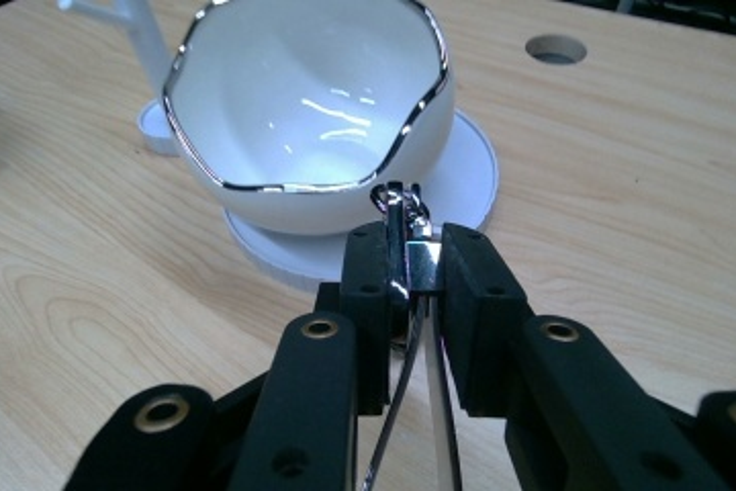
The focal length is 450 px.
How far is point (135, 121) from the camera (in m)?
0.337
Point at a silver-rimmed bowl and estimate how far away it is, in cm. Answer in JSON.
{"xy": [303, 113], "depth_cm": 26.1}
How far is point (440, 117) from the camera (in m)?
0.193
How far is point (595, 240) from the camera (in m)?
0.246
